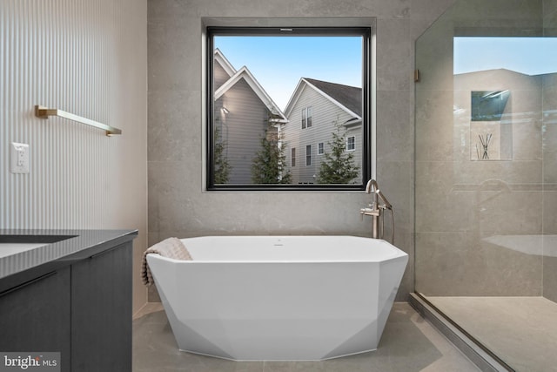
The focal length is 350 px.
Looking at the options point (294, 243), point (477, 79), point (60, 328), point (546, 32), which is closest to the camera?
point (60, 328)

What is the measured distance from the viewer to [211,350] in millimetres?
1959

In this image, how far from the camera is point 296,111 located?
10.3ft

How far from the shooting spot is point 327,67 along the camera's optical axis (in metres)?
3.10

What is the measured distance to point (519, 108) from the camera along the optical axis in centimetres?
181

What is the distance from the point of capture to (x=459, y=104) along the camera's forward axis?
229 cm

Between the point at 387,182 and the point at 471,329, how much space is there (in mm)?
1222

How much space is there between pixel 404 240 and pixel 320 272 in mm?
1339

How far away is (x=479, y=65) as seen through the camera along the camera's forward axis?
2.11 metres

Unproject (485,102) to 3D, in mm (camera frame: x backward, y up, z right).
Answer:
(-2037, 486, 1201)

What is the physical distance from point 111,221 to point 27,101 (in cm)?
98

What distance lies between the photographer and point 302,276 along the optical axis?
1824mm

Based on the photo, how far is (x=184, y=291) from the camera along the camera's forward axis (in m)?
1.85

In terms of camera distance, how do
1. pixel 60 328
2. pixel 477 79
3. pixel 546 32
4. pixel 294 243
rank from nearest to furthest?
pixel 60 328 < pixel 546 32 < pixel 477 79 < pixel 294 243

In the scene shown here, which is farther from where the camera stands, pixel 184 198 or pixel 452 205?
pixel 184 198

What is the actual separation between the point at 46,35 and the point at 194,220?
1631mm

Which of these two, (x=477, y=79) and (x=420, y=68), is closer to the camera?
(x=477, y=79)

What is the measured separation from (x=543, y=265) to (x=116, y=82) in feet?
8.85

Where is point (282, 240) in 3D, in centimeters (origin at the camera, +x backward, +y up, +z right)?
(-267, -41, 3)

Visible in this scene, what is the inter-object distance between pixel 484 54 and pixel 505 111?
1.33ft

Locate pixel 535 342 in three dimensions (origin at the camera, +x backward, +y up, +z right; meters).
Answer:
(-1.64, -0.73, 1.20)

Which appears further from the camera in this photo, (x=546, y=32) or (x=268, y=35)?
(x=268, y=35)

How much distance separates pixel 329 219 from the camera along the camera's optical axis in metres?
2.87
